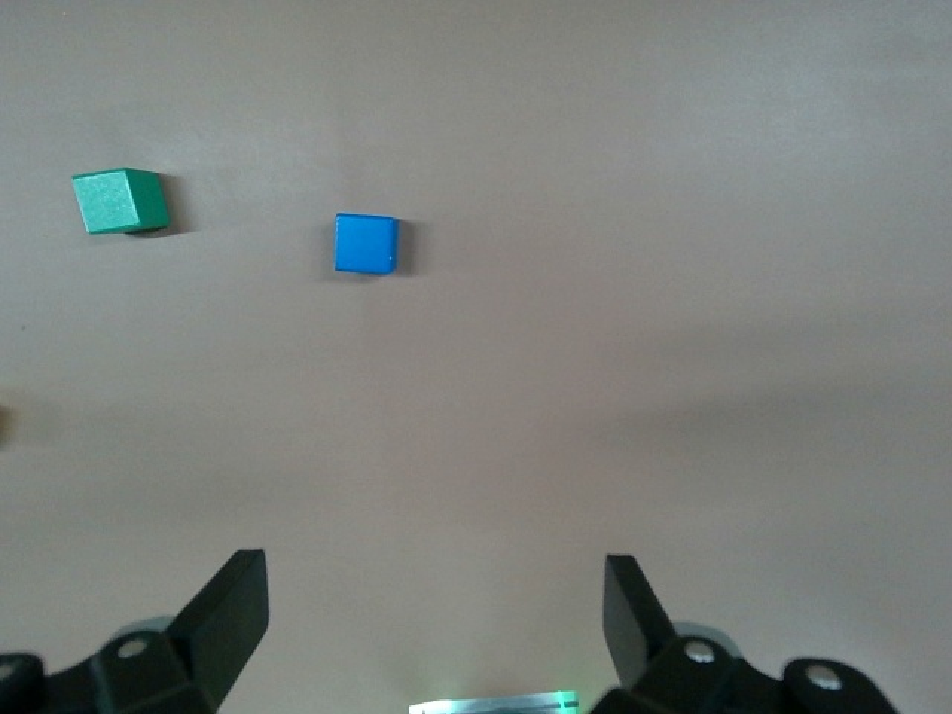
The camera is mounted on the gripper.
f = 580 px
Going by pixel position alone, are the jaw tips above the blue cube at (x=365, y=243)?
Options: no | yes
no
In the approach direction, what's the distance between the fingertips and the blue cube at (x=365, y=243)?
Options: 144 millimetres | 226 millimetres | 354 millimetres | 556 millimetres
354 millimetres
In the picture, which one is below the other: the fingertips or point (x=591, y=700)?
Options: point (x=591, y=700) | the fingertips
point (x=591, y=700)
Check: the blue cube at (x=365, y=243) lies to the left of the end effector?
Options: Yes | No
Yes
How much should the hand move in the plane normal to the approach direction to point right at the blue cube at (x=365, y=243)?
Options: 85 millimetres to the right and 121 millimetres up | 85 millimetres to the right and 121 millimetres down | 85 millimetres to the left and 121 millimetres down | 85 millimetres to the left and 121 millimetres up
85 millimetres to the left and 121 millimetres up
